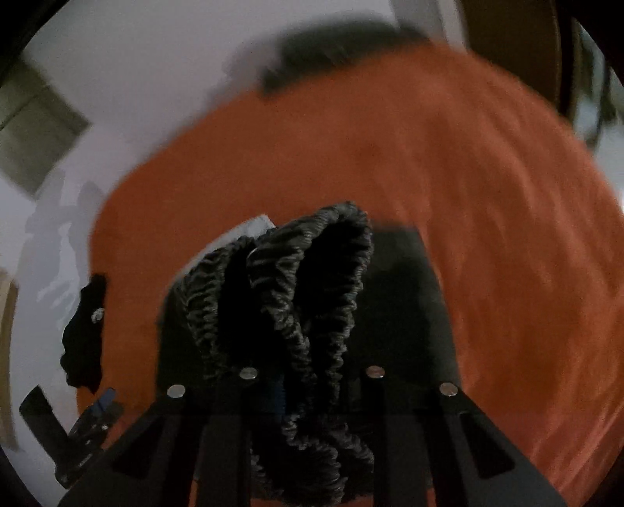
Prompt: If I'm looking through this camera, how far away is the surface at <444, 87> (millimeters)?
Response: 332

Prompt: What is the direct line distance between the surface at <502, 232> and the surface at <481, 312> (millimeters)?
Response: 105

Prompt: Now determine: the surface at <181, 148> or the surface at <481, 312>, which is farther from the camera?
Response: surface at <181, 148>

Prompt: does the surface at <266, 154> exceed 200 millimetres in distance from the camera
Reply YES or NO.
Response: YES

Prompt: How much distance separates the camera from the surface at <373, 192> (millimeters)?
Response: 313

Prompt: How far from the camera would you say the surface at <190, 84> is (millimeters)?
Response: 799

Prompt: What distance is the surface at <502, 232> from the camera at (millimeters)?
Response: 226

